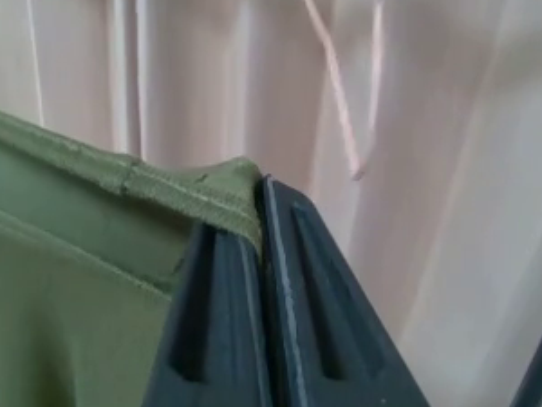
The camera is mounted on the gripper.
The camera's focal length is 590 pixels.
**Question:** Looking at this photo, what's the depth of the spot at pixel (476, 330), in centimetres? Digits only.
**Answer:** 87.8

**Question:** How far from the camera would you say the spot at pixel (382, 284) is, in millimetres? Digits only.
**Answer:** 888

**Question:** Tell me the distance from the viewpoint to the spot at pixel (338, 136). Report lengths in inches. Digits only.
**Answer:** 31.5

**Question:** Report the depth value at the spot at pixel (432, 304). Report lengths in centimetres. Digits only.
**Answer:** 87.7

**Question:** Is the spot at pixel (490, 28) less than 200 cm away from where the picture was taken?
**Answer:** yes

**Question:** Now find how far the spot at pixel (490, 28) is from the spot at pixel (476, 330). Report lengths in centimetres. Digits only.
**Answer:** 43.2

